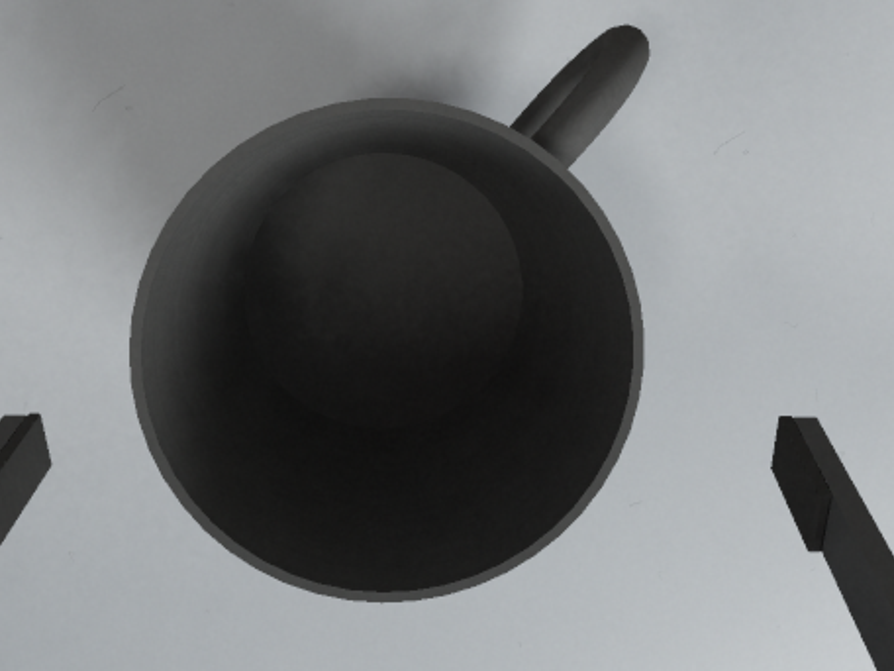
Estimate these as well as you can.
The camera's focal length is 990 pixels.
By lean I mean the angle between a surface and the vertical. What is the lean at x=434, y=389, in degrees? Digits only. 90
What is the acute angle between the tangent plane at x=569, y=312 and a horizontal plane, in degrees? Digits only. 83
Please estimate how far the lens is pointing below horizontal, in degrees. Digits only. 78
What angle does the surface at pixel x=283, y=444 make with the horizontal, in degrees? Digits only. 81
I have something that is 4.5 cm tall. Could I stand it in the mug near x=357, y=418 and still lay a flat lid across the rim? yes
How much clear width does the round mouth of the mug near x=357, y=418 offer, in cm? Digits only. 9.5
